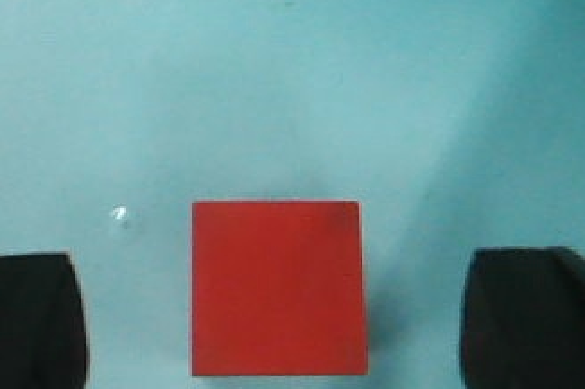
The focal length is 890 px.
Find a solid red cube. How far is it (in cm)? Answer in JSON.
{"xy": [279, 264], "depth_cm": 18.9}
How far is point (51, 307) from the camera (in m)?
0.100
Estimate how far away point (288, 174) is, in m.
0.234
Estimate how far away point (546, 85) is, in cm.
24.5
